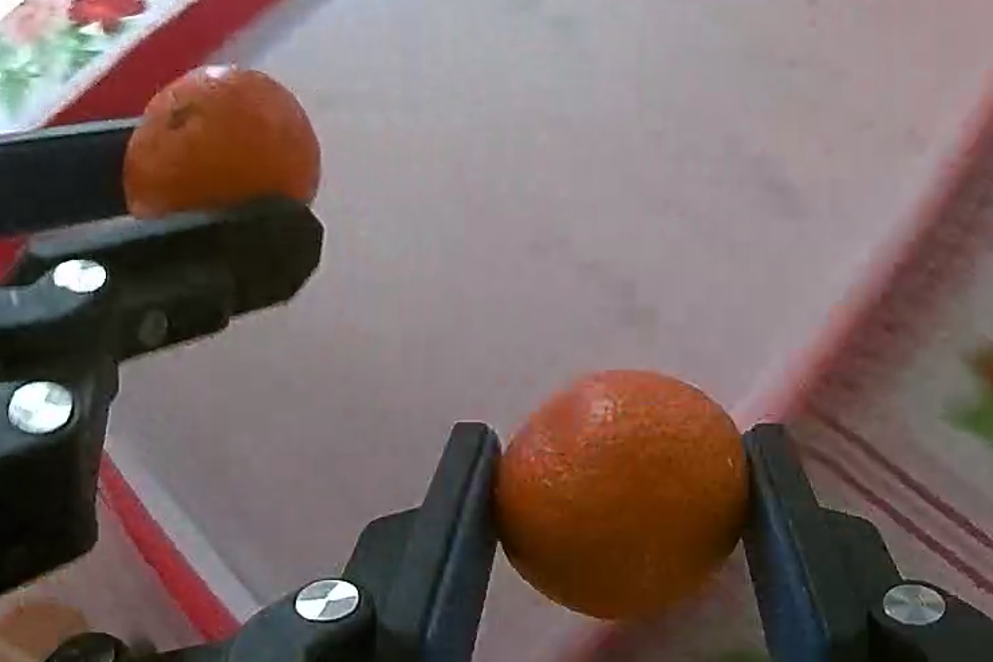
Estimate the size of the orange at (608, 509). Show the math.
Physical span ≈ 3.5 cm
Opposite edges: (541, 592), (703, 394)
Span in the image = √((703 - 541)² + (592 - 394)²) = 256 px
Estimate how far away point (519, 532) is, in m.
0.104
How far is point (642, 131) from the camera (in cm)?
21.7
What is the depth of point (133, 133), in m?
0.135
